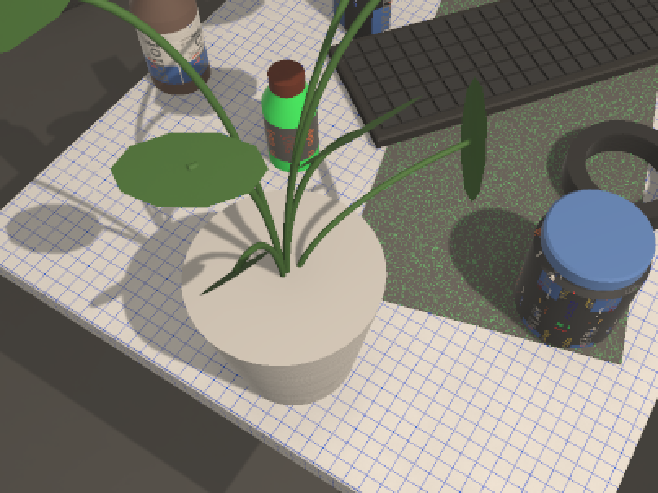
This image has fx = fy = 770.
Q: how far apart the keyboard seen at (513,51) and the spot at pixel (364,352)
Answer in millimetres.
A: 346
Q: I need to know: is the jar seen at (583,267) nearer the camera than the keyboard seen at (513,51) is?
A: Yep
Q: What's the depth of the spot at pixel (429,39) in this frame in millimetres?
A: 752
